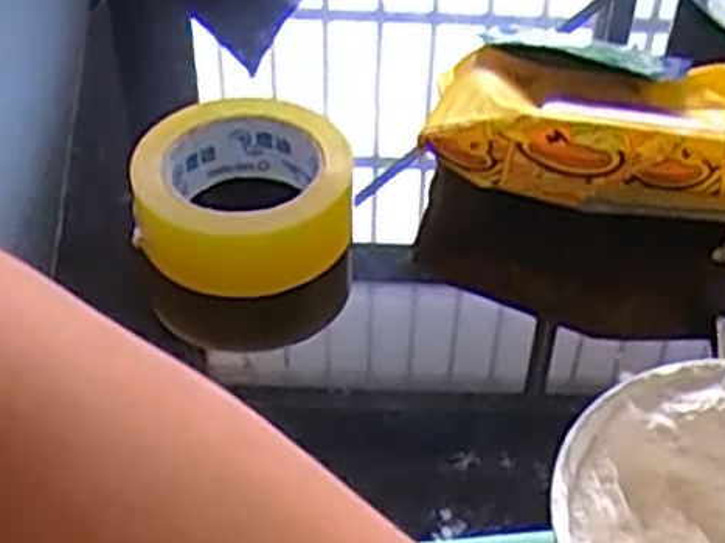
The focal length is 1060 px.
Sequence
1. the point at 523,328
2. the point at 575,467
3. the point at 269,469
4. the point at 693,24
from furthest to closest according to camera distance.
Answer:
the point at 693,24 → the point at 523,328 → the point at 575,467 → the point at 269,469

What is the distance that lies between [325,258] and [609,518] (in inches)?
7.98

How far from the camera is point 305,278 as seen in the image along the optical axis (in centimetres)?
52.6

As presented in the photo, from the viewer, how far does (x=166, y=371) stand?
0.660ft

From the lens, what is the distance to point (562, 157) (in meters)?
0.526

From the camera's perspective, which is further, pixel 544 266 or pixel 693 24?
pixel 693 24

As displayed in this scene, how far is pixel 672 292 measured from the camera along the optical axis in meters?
0.579

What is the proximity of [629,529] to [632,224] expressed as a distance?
0.707ft

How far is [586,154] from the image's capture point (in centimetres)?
52.1

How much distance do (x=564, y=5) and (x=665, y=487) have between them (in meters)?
2.395

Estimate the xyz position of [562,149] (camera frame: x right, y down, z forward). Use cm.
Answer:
(9.9, -6.0, 52.3)

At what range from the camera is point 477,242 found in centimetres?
57.1

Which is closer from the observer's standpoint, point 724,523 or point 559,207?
point 724,523

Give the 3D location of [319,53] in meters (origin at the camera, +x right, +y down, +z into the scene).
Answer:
(-0.110, -0.551, 2.673)

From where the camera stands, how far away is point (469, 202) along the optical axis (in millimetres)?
556

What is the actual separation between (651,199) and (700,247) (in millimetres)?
41

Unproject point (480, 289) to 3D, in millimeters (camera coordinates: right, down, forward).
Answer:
(66, 10, 590)

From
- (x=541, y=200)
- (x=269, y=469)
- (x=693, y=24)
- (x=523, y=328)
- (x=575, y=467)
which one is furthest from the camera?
(x=693, y=24)

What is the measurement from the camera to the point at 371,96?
2870 mm

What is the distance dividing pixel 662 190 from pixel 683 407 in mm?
176

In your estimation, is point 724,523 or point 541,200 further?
point 541,200

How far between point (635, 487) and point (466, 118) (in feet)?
0.692

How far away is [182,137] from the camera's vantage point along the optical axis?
544mm
